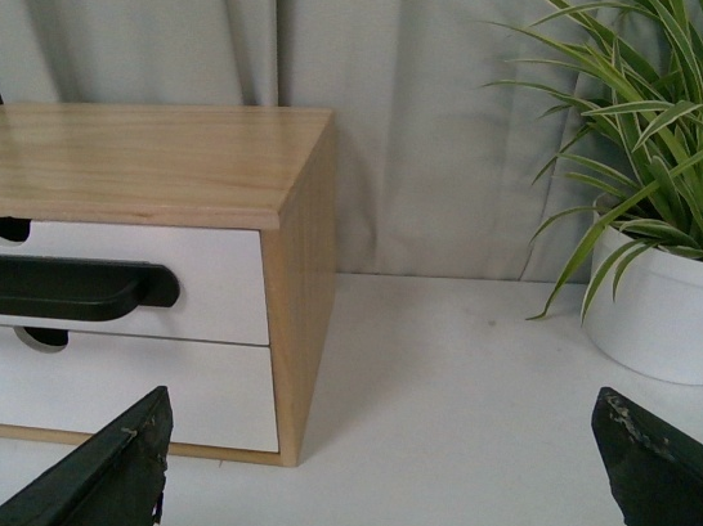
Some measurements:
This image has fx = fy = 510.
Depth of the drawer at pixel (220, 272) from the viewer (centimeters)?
About 29.4 centimeters.
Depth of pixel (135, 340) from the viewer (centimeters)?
About 32.5 centimeters.
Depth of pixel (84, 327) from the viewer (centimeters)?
About 32.1 centimeters.
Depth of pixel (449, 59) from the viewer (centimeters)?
About 50.5 centimeters.
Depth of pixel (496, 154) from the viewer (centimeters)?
About 54.6 centimeters.
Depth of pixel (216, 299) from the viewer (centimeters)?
About 30.3 centimeters.
